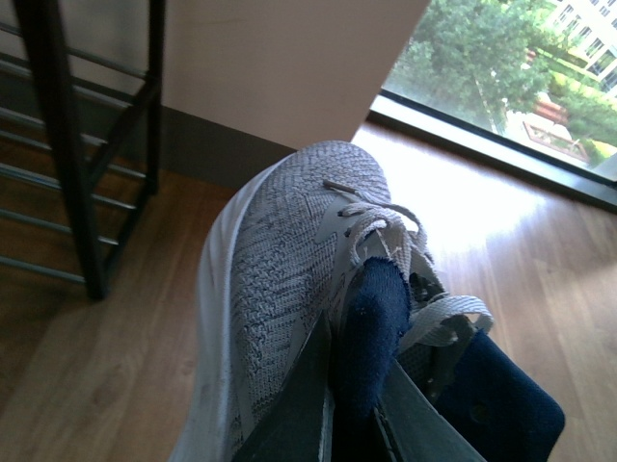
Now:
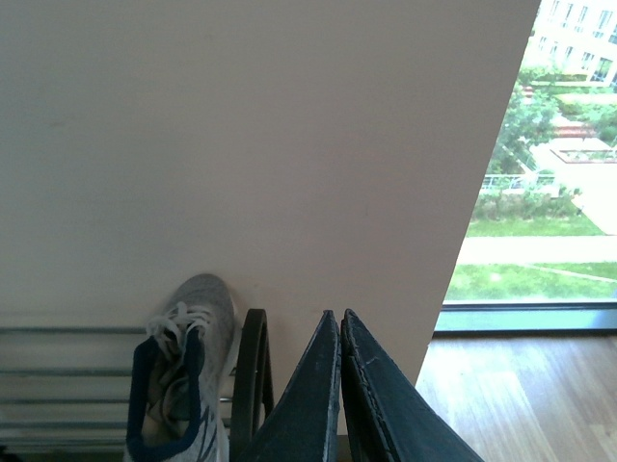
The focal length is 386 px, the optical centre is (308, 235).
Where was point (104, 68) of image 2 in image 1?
out of view
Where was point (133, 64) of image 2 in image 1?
out of view
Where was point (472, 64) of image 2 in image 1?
out of view
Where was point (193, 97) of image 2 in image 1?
out of view
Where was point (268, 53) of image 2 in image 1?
out of view
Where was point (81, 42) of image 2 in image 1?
out of view
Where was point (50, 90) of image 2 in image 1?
out of view
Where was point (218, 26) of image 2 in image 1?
out of view
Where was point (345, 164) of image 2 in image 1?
out of view
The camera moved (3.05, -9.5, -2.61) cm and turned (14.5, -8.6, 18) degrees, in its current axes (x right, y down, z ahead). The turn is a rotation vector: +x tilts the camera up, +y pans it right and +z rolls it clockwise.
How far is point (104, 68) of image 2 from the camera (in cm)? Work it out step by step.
Same point in image 1: out of view, so can't triangulate
Depth ≈ 34.9 cm
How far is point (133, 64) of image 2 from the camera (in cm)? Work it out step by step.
Same point in image 1: out of view, so can't triangulate
Depth ≈ 34.8 cm
